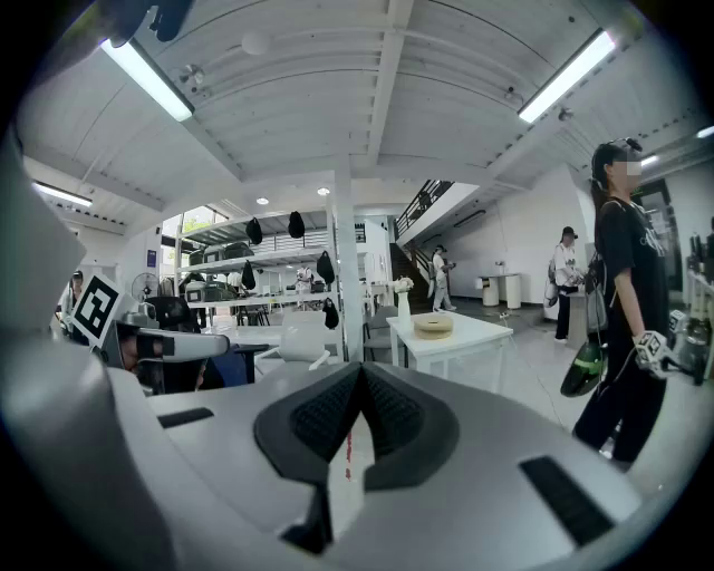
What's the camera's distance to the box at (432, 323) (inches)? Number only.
34.1
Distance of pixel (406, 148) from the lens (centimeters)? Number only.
193.8
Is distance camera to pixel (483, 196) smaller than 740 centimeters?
yep
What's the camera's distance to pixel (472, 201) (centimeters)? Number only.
340.4
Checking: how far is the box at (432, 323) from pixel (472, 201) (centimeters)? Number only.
404.2
